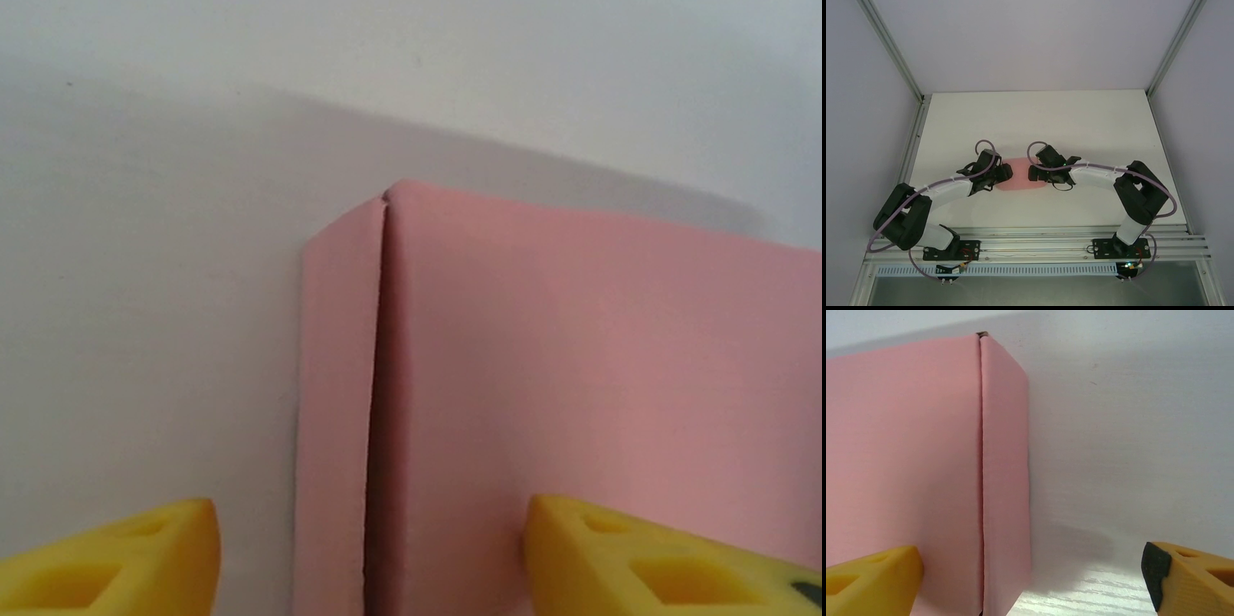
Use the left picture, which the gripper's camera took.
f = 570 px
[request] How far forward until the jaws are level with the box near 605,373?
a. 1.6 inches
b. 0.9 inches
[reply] b
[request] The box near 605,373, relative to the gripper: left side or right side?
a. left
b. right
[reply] b
